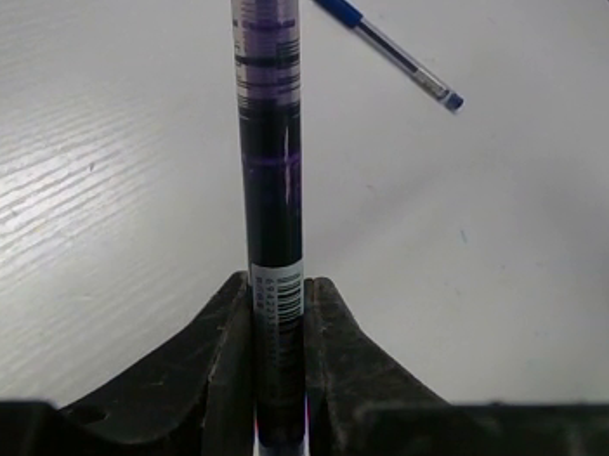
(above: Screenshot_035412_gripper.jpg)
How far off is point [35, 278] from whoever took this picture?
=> 25.2 cm.
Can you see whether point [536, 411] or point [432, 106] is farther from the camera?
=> Point [432, 106].
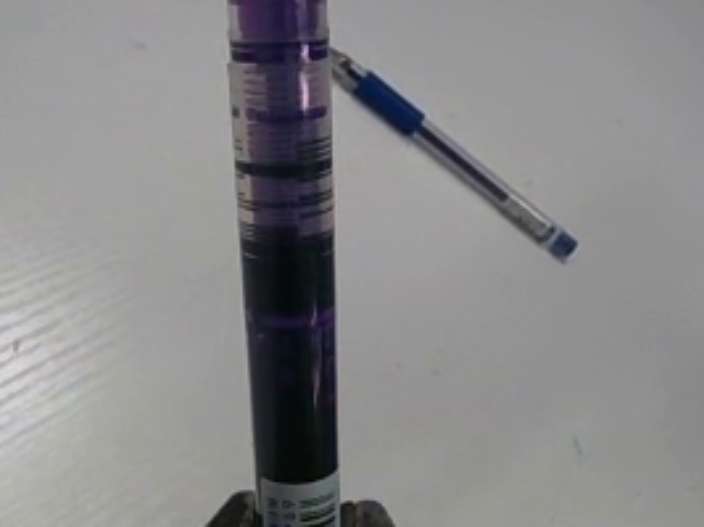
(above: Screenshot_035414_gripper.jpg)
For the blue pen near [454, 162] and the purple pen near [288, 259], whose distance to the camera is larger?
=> The blue pen.
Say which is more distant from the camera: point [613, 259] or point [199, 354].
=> Point [613, 259].
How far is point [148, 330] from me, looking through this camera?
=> 30.8 cm.
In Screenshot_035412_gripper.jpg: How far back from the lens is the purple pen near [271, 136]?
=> 10.3 cm.
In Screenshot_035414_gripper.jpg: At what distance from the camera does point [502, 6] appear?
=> 51.2 cm.
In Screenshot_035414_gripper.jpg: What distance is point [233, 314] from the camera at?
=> 32.8 cm.
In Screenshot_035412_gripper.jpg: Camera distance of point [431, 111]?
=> 41.3 cm.
